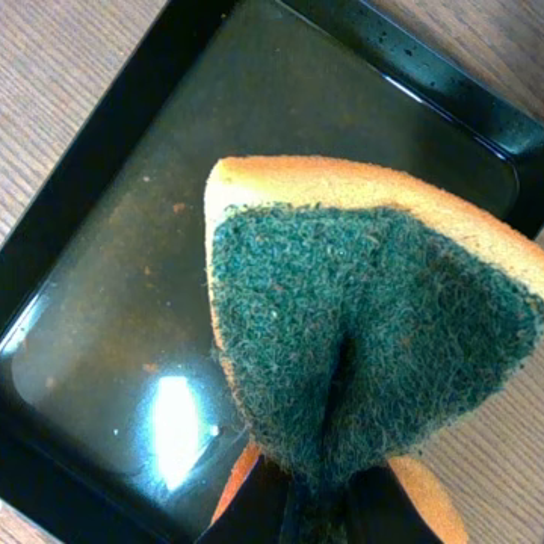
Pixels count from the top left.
Prompt: how wide the sponge @ (x=387, y=299) is? Report lengths in centimeters. Leave out the unit.
Response: 4.3

Prompt: Distance from the rectangular tray @ (x=68, y=401) to the sponge @ (x=387, y=299)? Report lengths in centimeters. Leave out the unit.
Response: 24.0

Prompt: Tell me the distance from the viewpoint to the rectangular tray. Report lengths in centimeters. Leave out the unit.
Response: 25.6

